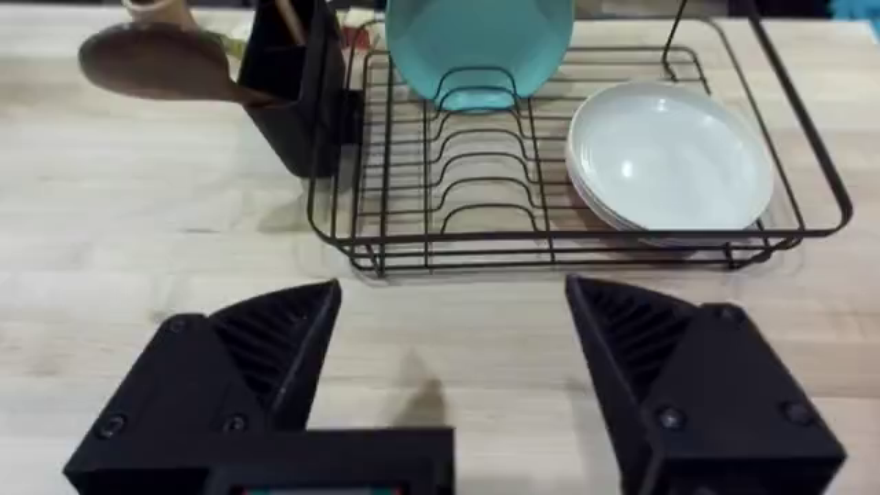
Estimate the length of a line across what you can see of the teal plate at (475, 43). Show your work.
Real size ≈ 17.0 cm
Edges: (391, 56), (564, 56)
Apparent size = 564 − 391 = 173 px
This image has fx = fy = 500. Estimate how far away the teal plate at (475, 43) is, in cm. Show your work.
Depth = focal length × real size ÷ apparent size = 500 × 17.0 ÷ 173 = 49.1 cm
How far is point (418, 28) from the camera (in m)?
0.486
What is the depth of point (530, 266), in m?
0.449
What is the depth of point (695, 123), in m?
0.474
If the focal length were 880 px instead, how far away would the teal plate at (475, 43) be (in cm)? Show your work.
Depth = focal length × real size ÷ apparent size = 880 × 17.0 ÷ 173 = 86.5 cm
